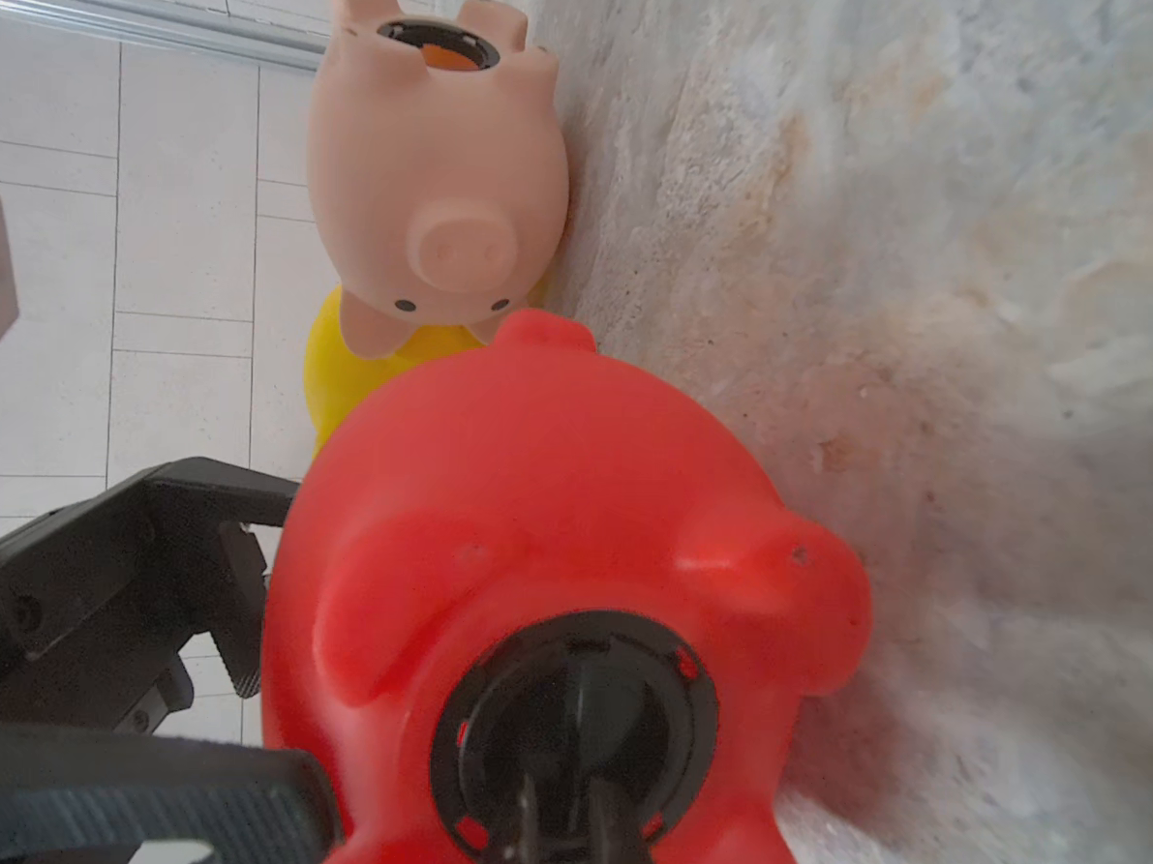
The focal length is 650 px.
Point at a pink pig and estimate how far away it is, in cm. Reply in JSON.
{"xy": [439, 189], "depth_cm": 22.2}
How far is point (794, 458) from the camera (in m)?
0.14
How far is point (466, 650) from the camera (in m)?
0.09
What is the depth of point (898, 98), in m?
0.12
